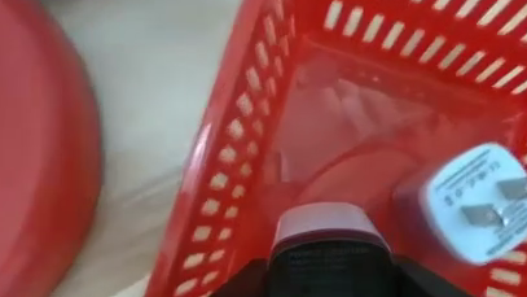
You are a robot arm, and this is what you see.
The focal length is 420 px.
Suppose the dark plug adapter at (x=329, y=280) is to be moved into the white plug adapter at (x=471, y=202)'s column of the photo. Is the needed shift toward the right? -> yes
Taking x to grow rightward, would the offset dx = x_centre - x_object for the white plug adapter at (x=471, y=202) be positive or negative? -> negative
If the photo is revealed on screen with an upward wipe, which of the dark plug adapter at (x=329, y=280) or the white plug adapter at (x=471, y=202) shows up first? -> the dark plug adapter
